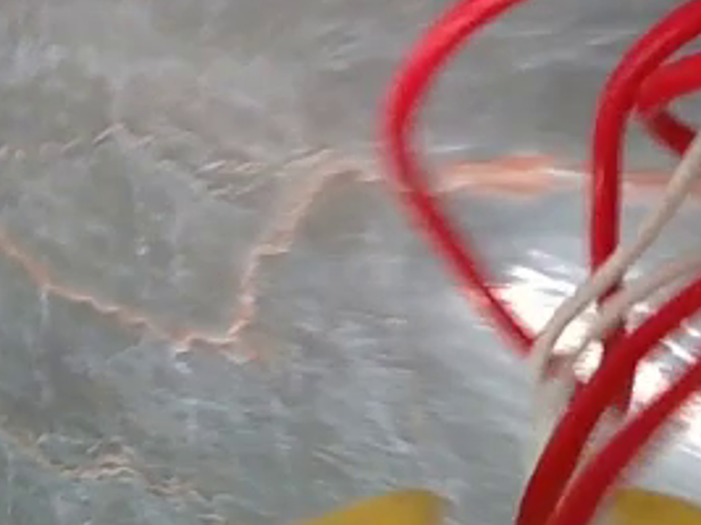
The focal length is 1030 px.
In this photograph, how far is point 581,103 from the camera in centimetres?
13.5

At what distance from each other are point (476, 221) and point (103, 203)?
88 mm

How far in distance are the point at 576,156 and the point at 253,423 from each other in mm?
85

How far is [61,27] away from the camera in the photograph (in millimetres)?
206

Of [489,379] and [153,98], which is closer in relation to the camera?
[489,379]

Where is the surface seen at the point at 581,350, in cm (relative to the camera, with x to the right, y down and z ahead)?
(3.1, 1.2, 13.9)

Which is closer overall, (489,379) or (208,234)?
(489,379)

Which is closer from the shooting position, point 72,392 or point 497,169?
point 497,169

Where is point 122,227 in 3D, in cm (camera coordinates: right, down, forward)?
(-4.3, -0.7, 20.6)

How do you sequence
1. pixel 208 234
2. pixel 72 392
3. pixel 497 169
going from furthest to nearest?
pixel 72 392 > pixel 208 234 > pixel 497 169

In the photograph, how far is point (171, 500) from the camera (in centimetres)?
21.3

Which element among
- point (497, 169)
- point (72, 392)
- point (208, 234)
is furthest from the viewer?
point (72, 392)

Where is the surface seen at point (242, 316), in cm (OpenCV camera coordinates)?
(-1.8, 0.9, 18.9)

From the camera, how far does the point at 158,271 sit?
0.202m

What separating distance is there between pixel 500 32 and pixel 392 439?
6.9cm

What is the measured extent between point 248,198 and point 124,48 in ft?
0.130

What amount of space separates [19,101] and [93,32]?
0.029 metres

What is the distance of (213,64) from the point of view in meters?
0.180

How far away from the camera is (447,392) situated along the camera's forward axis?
0.529 ft

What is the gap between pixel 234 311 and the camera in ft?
0.623

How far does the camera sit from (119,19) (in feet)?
0.636

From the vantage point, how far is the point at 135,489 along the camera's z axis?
0.726 feet

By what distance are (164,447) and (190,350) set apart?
0.077ft
